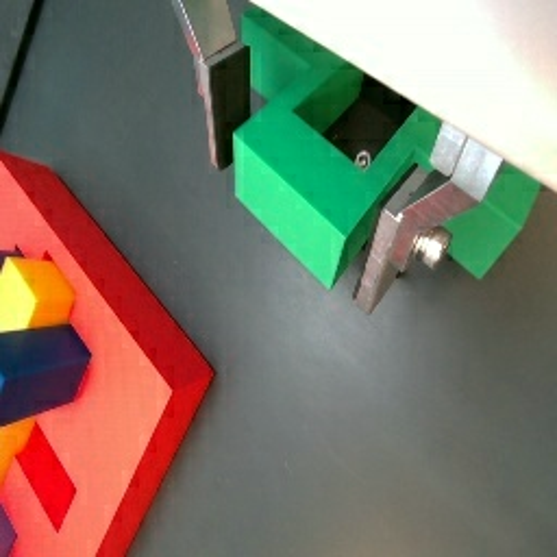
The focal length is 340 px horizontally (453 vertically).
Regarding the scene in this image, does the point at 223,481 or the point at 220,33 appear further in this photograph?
the point at 223,481

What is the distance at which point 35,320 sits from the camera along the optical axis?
0.224m

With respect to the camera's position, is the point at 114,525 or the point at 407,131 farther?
the point at 114,525

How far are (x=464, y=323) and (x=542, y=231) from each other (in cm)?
5.4

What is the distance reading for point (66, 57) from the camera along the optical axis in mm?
327

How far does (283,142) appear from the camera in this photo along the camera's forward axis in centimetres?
15.0

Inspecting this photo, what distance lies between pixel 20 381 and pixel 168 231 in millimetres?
127

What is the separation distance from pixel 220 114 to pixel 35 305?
0.521 feet

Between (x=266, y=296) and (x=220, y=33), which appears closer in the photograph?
(x=220, y=33)

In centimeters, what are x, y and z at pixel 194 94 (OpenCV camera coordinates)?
(-6.2, -11.2, 27.1)

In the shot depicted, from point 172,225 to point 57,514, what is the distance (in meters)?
0.188

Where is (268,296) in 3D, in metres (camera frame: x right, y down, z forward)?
(-0.002, 0.009, 0.245)

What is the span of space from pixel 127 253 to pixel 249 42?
0.566ft

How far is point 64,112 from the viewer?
32.7cm

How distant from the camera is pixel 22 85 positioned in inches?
13.82

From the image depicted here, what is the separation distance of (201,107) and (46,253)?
0.145m

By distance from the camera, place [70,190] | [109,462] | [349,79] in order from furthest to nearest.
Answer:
[70,190]
[109,462]
[349,79]

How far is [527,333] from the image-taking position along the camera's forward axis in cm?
18.7

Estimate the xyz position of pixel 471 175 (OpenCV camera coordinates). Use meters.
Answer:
(0.055, -0.022, 0.094)

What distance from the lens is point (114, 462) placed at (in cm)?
22.8

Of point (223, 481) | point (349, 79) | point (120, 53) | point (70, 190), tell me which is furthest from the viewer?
point (70, 190)

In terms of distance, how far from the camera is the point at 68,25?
32.6 centimetres

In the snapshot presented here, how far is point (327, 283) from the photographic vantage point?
15.6cm
